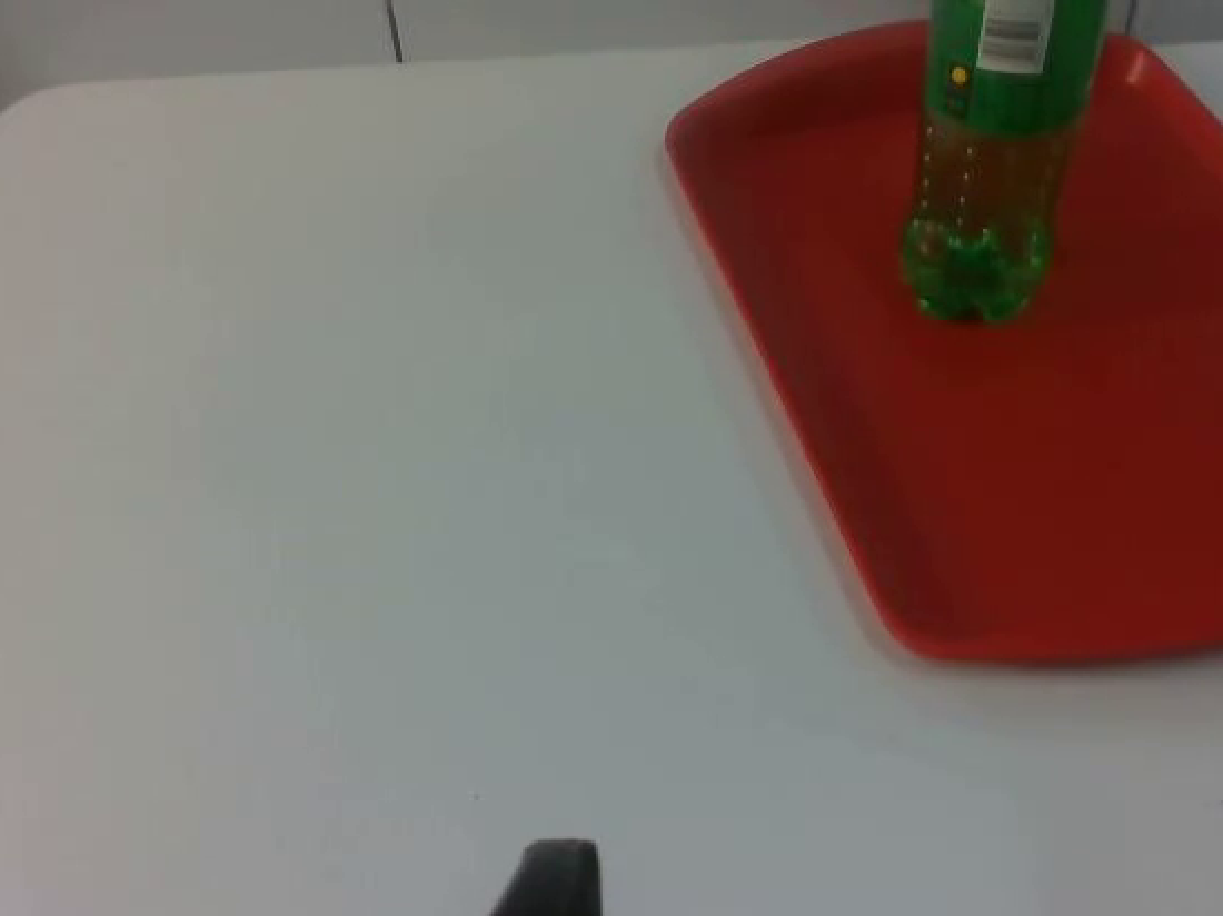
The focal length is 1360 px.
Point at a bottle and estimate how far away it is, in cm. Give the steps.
Position in the image: (1010, 61)
Opposite edges: (921, 147), (1065, 164)
Span in pixels = √((1065 - 921)² + (164 - 147)²) = 145 px
True span ≈ 5.5 cm
Depth = focal length · true span / span in pixels = 1360 · 5.5 / 145 = 51.6 cm
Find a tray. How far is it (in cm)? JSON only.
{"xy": [1095, 479], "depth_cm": 52.6}
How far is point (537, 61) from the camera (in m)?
0.737
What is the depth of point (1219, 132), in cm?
65.5
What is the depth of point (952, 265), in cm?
56.8
